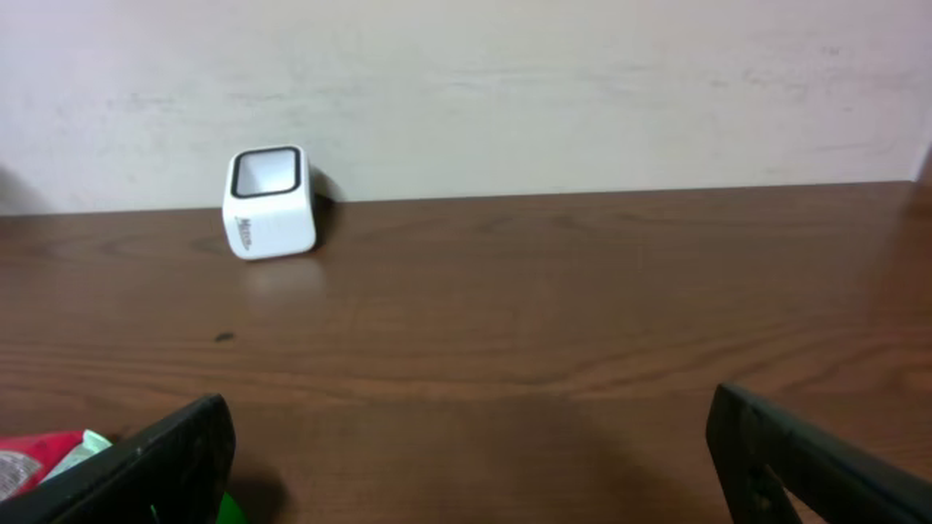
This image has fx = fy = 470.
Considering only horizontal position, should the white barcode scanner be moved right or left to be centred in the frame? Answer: right
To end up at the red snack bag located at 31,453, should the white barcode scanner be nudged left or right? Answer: left
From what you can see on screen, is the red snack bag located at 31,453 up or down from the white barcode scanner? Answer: down
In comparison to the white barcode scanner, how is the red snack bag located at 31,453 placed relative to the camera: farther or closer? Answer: closer
